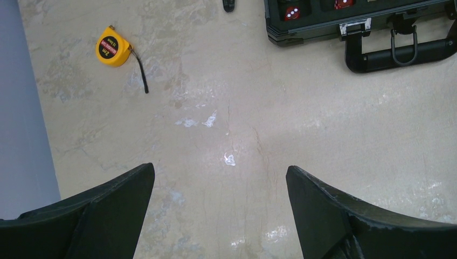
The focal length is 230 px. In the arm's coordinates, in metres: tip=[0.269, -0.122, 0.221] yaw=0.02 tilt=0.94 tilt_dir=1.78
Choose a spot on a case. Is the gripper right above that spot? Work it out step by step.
Case: at (326, 21)
Spot straight below the gripper: (259, 157)
Gap right in the image ~ 0.091 m
Gap up in the image ~ 0.172 m
Image right, in the arm's axes = (cos(yaw), sin(yaw)) = (cos(0.02), sin(0.02)) = (1.000, 0.020)
Image up, in the arm's axes = (-sin(yaw), cos(yaw)) = (-0.020, 1.000)
Move = gap right * image right + gap up * image up = 0.091 * (1.000, 0.020) + 0.172 * (-0.020, 1.000) = (0.088, 0.174) m
Target = tip + move = (0.269, -0.122) + (0.088, 0.174) = (0.357, 0.052) m
Length of the move = sqrt(0.088**2 + 0.174**2) = 0.195 m
Lined up (within 0.02 m)? 0.195 >= 0.02, so no
